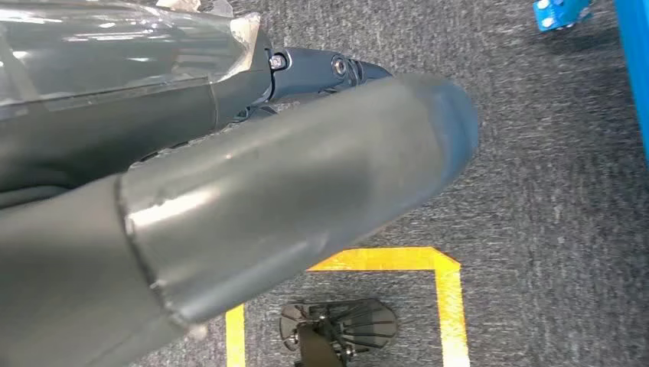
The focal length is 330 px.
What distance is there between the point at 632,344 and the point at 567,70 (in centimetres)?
32.5

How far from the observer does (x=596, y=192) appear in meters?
0.380

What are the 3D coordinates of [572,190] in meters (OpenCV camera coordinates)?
(0.291, 0.005, 0.386)

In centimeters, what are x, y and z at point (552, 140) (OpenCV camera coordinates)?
(27.0, -5.6, 39.0)

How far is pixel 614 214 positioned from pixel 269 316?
1.481 feet

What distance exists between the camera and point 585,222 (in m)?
0.383

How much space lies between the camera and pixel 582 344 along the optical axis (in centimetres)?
38.2

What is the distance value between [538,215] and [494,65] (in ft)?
0.628

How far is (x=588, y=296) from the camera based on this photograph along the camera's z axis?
38.2 cm

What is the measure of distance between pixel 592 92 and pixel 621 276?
215 millimetres

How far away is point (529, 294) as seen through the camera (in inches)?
15.55

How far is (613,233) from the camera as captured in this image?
377 millimetres

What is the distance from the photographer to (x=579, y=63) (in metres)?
0.384

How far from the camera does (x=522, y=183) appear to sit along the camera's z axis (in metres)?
0.397
